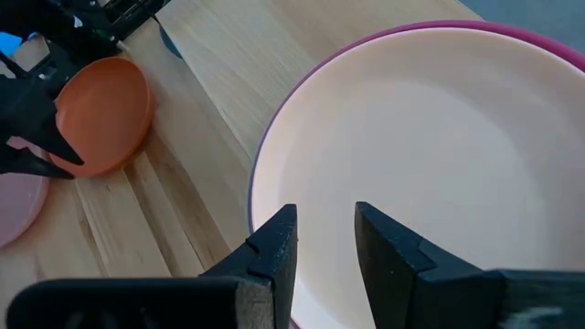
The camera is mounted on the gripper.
Query: If you want to line up with the magenta plate at (512, 32), is it a left or a right move?
Result: right
Query: Could you work out how far sideways the hand has to go to line up with the cream plate at (430, 155) in millimetres?
Result: 66 mm right
Query: how far is the cream plate at (430, 155) in front of gripper along the direction its pointing
(in millimetres)
Result: 68 mm
Query: In the camera on the hand, the magenta plate at (512, 32) is how much up or down from the gripper center line in millimetres?
Result: 67 mm up
